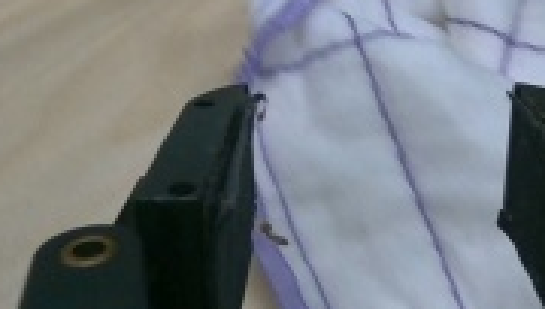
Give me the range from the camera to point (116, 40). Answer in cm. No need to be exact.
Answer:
About 20 centimetres from the camera.
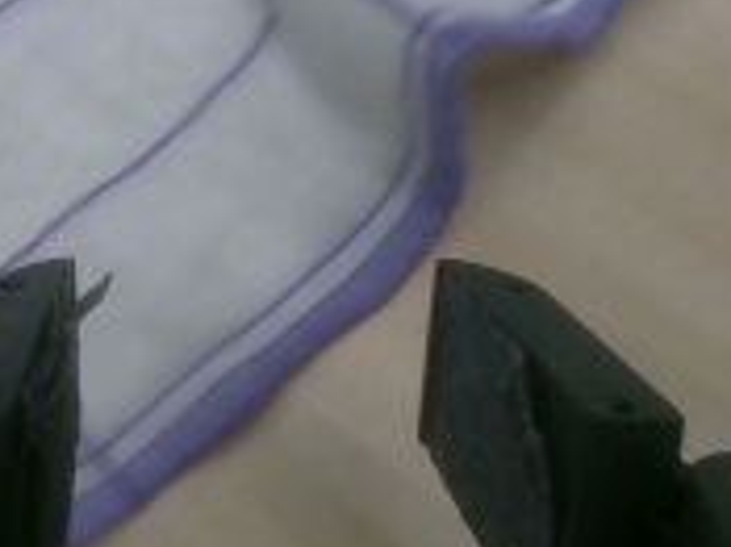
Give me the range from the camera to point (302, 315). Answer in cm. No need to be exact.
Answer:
About 15 centimetres from the camera.
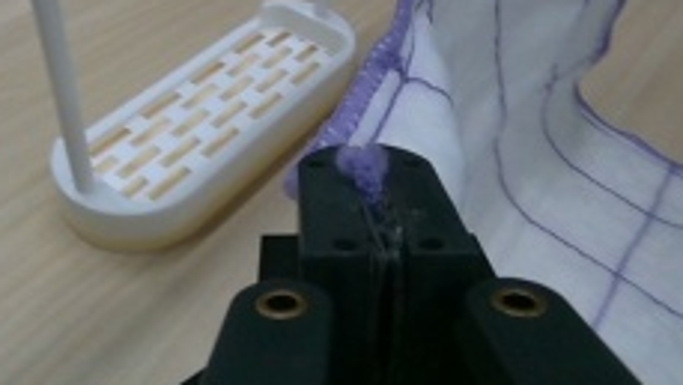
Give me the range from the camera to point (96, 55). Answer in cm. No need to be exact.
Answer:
About 33 centimetres from the camera.
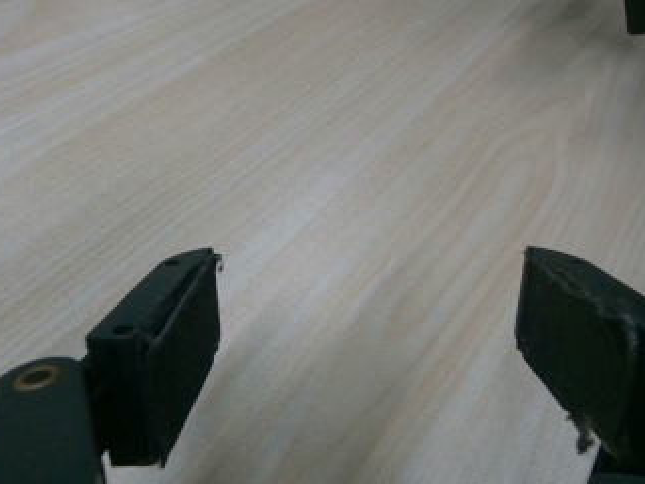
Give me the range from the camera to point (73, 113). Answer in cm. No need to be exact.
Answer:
About 16 centimetres from the camera.
